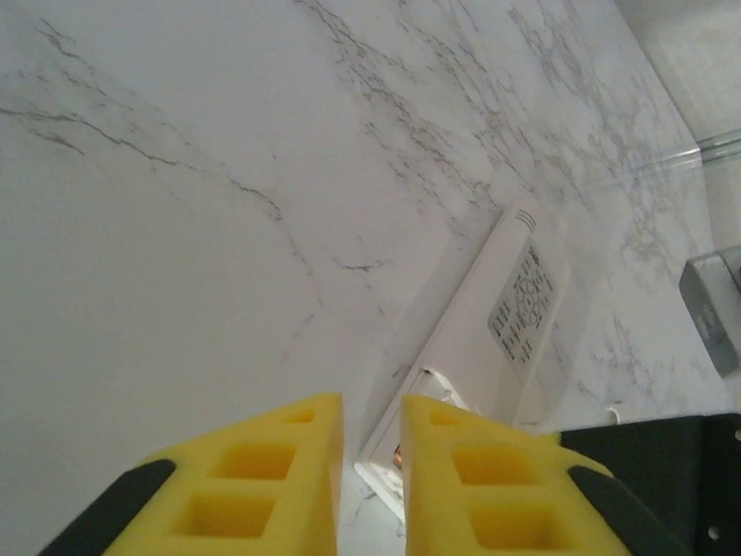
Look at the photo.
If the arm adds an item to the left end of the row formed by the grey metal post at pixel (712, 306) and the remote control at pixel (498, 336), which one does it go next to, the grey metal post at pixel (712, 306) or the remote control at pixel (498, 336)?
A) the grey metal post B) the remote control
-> B
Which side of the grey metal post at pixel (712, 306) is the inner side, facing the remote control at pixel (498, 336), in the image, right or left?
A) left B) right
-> A
